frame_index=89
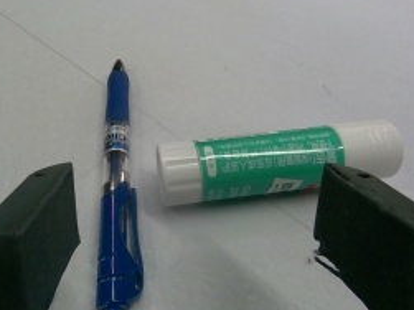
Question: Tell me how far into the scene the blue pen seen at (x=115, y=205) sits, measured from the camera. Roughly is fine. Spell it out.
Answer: fourteen centimetres

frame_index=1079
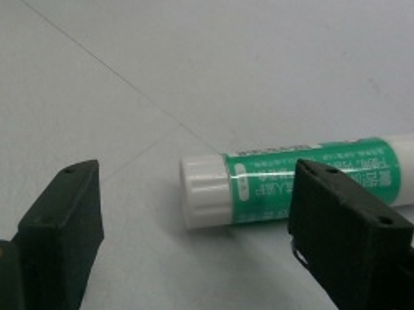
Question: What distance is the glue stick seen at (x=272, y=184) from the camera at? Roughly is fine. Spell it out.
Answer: twelve centimetres

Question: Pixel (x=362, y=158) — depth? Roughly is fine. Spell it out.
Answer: thirteen centimetres

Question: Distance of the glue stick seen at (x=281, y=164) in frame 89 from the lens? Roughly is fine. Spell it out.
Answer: fourteen centimetres

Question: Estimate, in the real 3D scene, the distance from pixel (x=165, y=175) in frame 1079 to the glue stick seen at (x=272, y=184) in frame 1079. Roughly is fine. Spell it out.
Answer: five centimetres

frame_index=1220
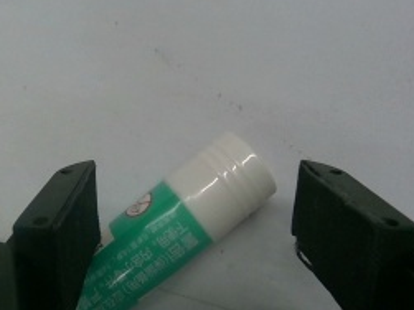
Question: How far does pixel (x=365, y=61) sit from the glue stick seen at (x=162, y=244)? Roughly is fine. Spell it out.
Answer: ten centimetres

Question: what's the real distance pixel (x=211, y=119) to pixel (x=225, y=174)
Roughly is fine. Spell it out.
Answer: four centimetres

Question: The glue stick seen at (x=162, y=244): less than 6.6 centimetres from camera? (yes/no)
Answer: no

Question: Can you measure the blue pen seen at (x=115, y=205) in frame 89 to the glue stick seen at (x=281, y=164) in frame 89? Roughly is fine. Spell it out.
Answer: seven centimetres

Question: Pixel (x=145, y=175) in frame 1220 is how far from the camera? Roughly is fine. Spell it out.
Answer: thirteen centimetres

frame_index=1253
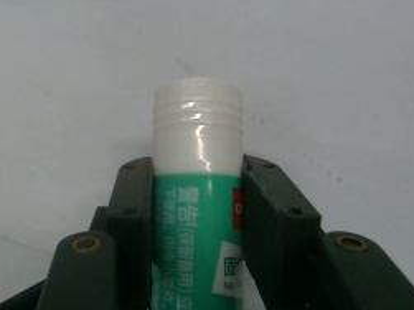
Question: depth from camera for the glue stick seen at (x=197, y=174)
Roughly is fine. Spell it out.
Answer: nine centimetres

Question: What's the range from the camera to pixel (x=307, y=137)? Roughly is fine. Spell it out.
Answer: fourteen centimetres

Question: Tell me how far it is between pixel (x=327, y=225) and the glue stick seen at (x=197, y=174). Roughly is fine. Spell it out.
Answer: six centimetres

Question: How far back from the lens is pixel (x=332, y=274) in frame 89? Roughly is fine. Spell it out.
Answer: fourteen centimetres

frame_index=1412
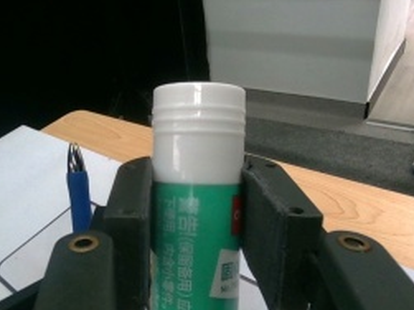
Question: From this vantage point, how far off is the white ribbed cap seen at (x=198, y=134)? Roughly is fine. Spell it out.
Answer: nine centimetres

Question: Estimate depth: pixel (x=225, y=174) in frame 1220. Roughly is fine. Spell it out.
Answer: eleven centimetres

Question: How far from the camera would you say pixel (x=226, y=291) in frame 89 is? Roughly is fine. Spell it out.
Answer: thirteen centimetres

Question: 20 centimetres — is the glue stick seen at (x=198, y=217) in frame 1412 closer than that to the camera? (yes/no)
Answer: yes

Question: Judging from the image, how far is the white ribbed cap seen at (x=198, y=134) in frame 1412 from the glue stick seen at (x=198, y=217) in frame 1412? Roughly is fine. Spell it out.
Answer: two centimetres

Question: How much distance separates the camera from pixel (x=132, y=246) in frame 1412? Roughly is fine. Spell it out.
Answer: seven centimetres

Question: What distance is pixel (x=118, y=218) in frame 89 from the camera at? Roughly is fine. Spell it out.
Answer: thirteen centimetres

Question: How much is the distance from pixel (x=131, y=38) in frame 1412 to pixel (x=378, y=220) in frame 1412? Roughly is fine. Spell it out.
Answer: one hundred seventeen centimetres

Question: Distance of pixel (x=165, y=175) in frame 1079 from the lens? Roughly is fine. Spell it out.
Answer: fifteen centimetres

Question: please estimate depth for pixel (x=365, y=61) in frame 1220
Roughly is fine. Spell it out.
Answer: fourteen centimetres

